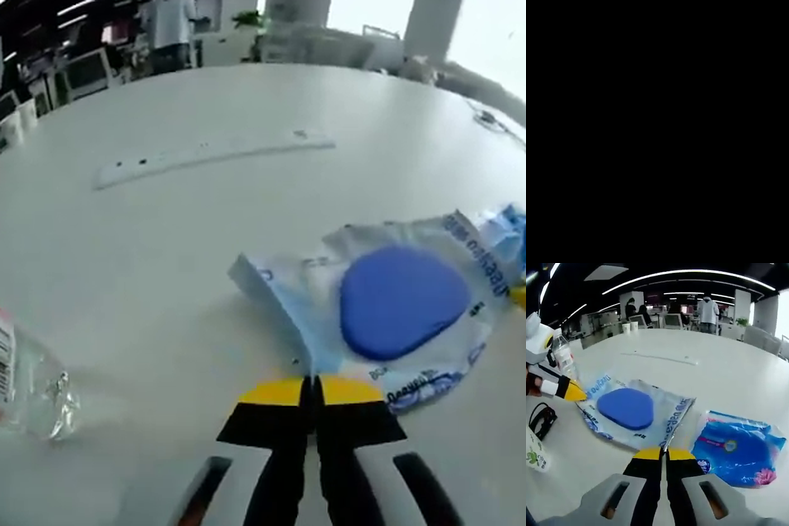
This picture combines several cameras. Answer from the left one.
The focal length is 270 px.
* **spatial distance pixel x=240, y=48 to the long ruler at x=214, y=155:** 282 centimetres
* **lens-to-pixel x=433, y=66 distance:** 123 centimetres
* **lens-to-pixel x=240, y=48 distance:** 214 centimetres
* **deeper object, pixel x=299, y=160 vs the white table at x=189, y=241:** pixel x=299, y=160
